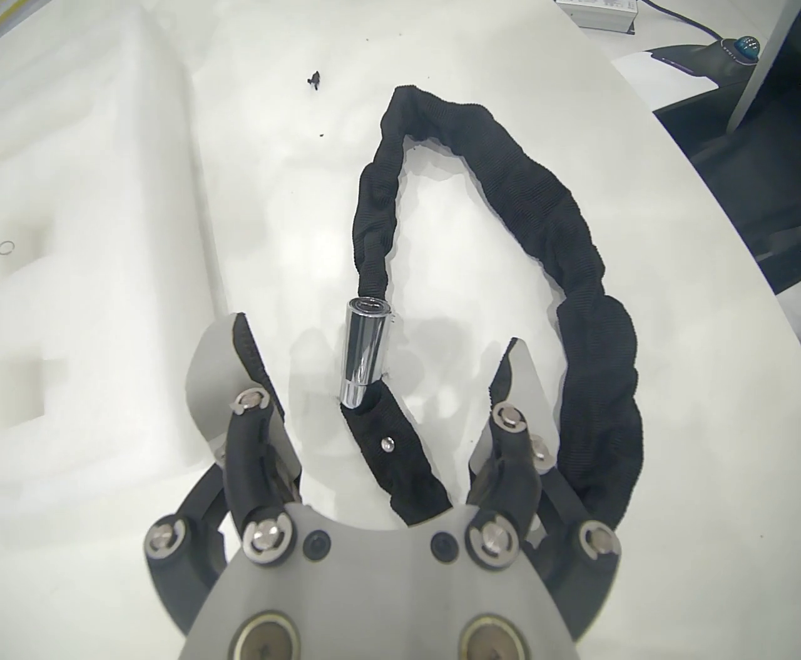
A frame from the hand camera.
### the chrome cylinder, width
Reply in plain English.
Somewhere near 1.7 centimeters.

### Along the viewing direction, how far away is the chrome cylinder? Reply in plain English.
Approximately 11.5 centimeters.

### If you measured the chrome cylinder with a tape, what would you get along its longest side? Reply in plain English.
close to 4.6 centimeters

